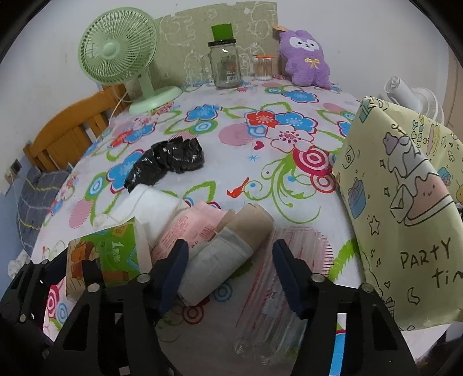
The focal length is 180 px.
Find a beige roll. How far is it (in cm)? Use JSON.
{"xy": [249, 225], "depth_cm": 13.5}
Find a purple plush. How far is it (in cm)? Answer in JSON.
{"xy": [305, 57], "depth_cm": 33.4}
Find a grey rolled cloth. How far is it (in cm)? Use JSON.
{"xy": [214, 260], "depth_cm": 12.0}
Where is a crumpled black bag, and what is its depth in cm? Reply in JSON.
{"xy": [167, 163], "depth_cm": 19.6}
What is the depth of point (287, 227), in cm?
14.6
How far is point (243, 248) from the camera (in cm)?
12.6
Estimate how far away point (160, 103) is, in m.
0.40
